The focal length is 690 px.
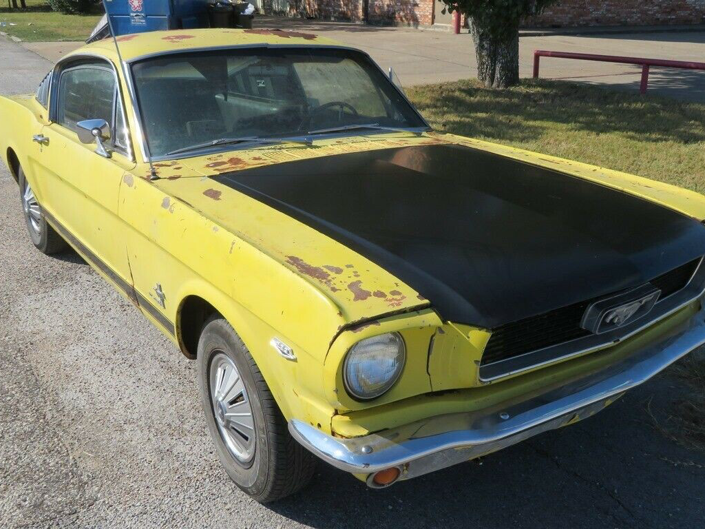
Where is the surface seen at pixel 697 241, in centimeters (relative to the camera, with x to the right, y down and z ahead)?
(138, -9, 274)

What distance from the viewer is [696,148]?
727 centimetres

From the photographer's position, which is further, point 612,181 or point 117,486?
point 612,181

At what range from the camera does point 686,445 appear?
306cm

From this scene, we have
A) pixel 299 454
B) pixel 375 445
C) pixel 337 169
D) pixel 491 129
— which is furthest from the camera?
pixel 491 129

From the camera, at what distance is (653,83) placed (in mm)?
11455

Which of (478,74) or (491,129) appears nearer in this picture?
(491,129)

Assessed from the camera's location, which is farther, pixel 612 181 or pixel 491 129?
pixel 491 129

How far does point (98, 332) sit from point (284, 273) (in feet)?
7.24

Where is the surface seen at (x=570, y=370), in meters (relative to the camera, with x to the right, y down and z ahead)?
(0.77, 0.38, 2.42)

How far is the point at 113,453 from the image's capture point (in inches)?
117

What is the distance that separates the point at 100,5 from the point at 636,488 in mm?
28646

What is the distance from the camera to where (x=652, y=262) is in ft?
8.21

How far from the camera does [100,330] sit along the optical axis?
4021 millimetres

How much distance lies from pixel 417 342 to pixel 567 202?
1.23 meters

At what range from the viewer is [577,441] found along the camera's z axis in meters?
3.10

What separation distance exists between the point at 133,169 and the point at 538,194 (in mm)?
1834

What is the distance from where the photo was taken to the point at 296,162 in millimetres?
3241

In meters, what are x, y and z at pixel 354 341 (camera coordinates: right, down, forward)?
(0.01, 0.22, 1.96)

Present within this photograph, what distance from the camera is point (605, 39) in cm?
1835

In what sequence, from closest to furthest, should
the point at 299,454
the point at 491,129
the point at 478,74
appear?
the point at 299,454, the point at 491,129, the point at 478,74

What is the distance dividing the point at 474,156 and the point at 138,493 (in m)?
2.28

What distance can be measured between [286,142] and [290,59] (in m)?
0.58
